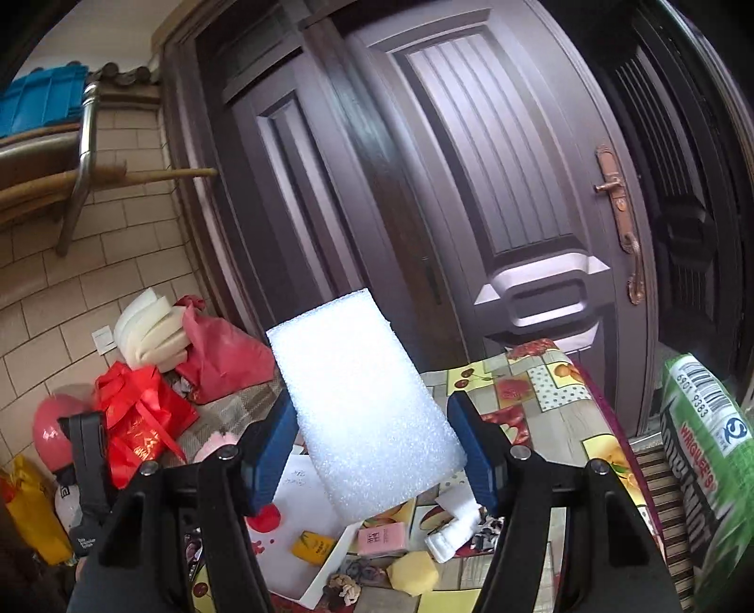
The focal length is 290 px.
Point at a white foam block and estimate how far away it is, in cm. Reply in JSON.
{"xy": [378, 437], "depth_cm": 9.3}
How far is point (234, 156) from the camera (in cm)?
96.5
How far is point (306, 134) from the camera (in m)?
0.91
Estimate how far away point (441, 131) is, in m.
0.78
